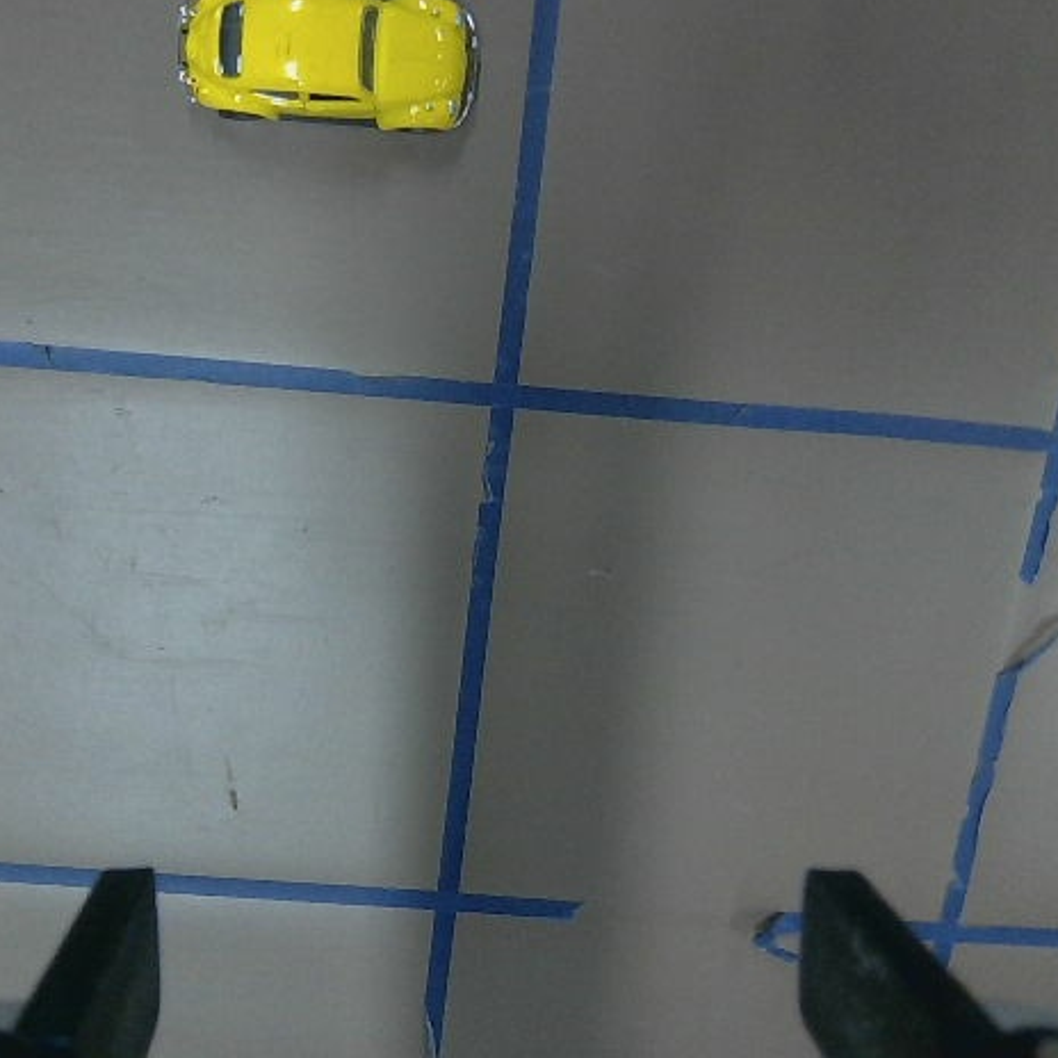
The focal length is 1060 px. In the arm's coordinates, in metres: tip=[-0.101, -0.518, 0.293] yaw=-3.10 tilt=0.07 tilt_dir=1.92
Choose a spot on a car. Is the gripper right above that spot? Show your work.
Car: pixel (270, 53)
Going straight down, the gripper lands at: (407, 523)
Offset right in the image ≈ -0.046 m
Offset up in the image ≈ 0.183 m
Image right, in the arm's axes = (cos(yaw), sin(yaw)) = (cos(-3.10), sin(-3.10)) = (-0.999, -0.042)
Image up, in the arm's axes = (-sin(yaw), cos(yaw)) = (0.042, -0.999)
Move = offset right * image right + offset up * image up = -0.046 * (-0.999, -0.042) + 0.183 * (0.042, -0.999) = (0.054, -0.181) m
New position = tip + move = (-0.101, -0.518) + (0.054, -0.181) = (-0.047, -0.699) m
Distance to move = sqrt(0.054^2 + (-0.181)^2) = 0.189 m
Lined up (within 0.02 m)? 0.189 >= 0.02, so no
